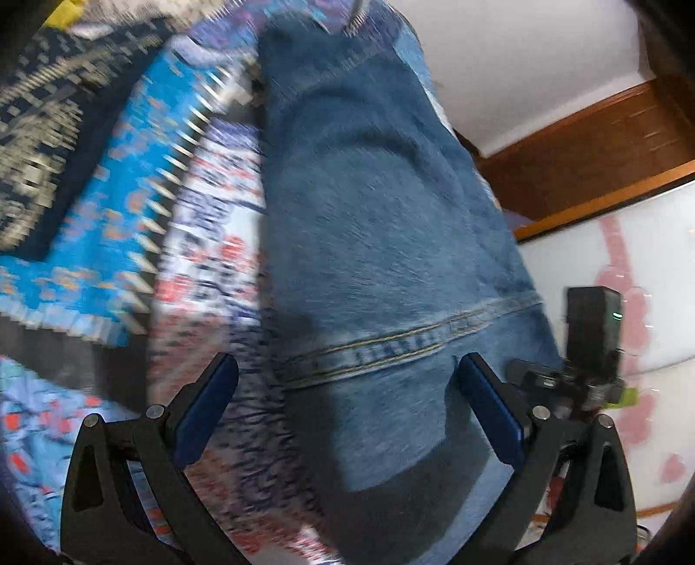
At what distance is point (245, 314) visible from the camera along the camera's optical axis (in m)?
0.114

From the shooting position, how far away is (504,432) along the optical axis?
0.064 m

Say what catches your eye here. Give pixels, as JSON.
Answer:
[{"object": "dark patterned cloth", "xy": [39, 131]}]

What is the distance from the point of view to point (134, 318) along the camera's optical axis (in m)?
0.085

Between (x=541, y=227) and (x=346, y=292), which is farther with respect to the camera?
(x=541, y=227)

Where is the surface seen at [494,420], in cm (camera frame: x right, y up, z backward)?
(5.0, -4.7, -7.2)

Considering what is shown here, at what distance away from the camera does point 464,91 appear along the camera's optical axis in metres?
1.301

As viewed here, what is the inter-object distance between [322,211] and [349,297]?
0.035 m

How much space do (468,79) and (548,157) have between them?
80.4 cm

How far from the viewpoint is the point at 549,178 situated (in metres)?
1.382

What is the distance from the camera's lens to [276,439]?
0.099 m

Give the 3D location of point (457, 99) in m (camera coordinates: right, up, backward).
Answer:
(0.730, 1.218, -1.381)

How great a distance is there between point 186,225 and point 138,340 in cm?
5.8

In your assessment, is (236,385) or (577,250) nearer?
(236,385)

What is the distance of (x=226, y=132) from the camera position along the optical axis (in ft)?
0.403

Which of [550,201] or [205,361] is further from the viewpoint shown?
[550,201]

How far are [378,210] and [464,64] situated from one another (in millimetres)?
1722

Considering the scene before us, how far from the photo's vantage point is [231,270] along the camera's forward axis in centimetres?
11.8
